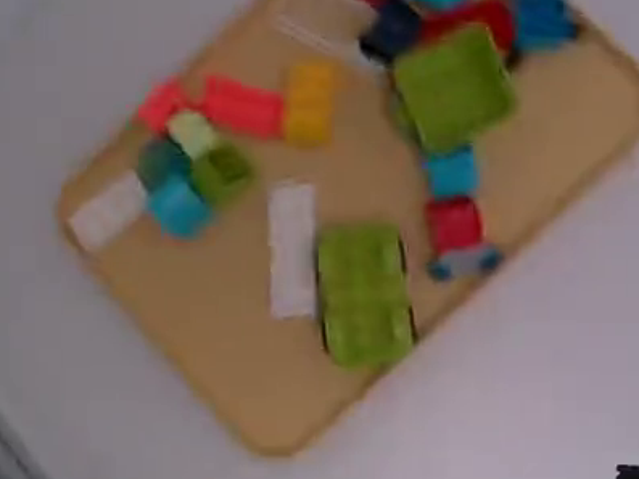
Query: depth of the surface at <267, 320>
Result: 45.3 centimetres
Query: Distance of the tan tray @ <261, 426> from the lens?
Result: 44.4 centimetres
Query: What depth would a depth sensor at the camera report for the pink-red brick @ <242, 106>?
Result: 46.2 centimetres
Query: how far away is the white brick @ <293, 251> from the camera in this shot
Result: 45.2 centimetres
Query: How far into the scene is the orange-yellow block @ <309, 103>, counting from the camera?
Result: 44.9 centimetres
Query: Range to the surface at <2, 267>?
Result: 48.3 centimetres
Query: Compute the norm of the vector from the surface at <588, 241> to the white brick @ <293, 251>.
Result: 20.5 centimetres
